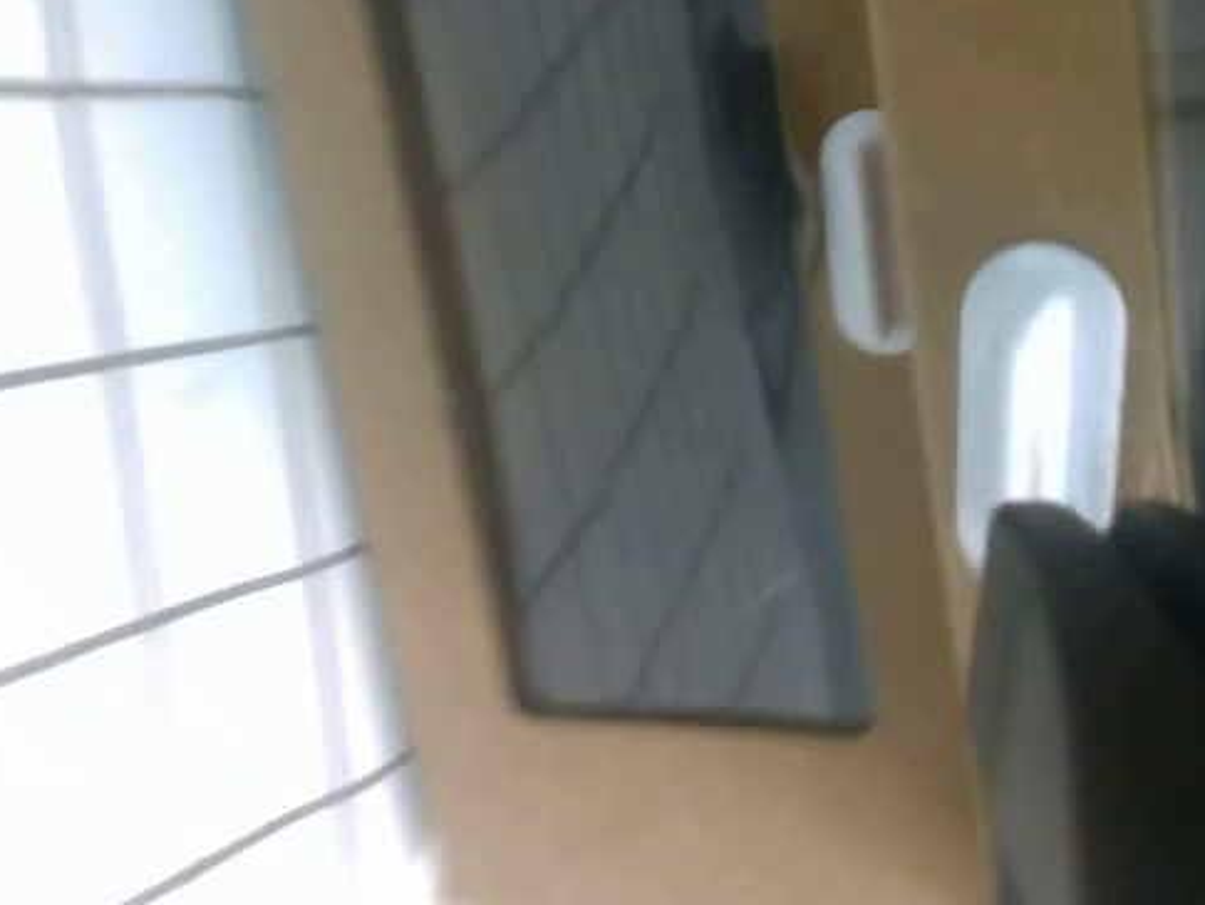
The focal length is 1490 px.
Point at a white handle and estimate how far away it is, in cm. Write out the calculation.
Position in the image: (869, 296)
Edges: (845, 120), (876, 353)
Size in pixels = √((876 − 845)² + (353 − 120)²) = 235 px
Actual size ≈ 3.8 cm
Depth = focal length × actual size / size in pixels = 1490 × 3.8 / 235 = 24.1 cm
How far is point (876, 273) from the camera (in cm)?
24.0
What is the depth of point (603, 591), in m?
0.28
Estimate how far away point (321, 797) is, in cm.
30.9
